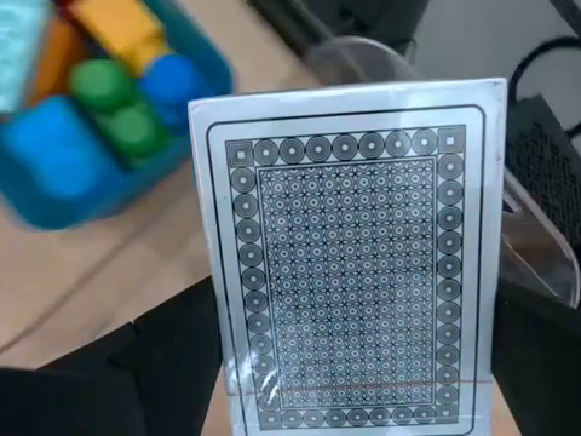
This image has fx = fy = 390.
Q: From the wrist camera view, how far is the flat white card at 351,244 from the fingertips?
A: 1 inch
